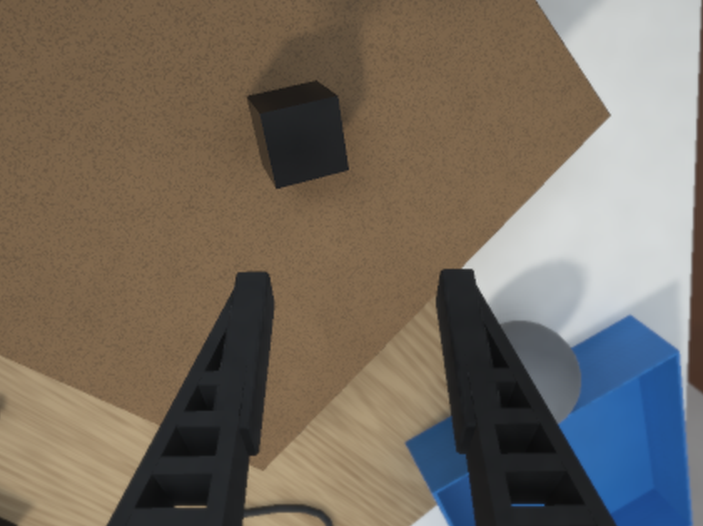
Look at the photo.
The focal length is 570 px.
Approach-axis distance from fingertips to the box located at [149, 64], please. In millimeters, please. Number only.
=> 76
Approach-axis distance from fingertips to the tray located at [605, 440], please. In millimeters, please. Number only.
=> 117
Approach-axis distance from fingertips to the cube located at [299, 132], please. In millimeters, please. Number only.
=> 60
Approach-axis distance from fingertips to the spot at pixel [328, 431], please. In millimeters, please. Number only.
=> 78
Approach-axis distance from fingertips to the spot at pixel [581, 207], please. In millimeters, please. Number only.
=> 171
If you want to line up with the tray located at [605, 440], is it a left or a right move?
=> right
